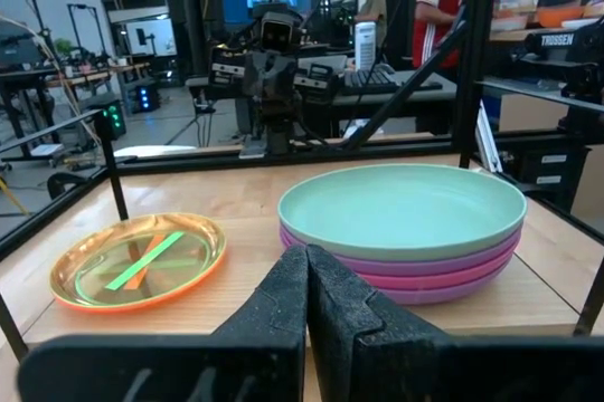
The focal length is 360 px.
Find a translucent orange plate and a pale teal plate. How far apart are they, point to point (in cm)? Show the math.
Translucent orange plate: pixel (142, 260), depth: about 35.4 cm
Pale teal plate: pixel (384, 212), depth: about 36.7 cm
Difference across the image: about 24.5 cm
Depth difference = 36.7 - 35.4 = 1.3 cm
Straight-line distance = sqrt(difference across the image^2 + depth difference^2) = sqrt(24.5^2 + 1.3^2) = 24.5 cm
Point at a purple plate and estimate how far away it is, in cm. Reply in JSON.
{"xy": [384, 268], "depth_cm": 23.7}
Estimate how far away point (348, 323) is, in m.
0.06
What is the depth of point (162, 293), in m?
0.31
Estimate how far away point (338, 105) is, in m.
1.01
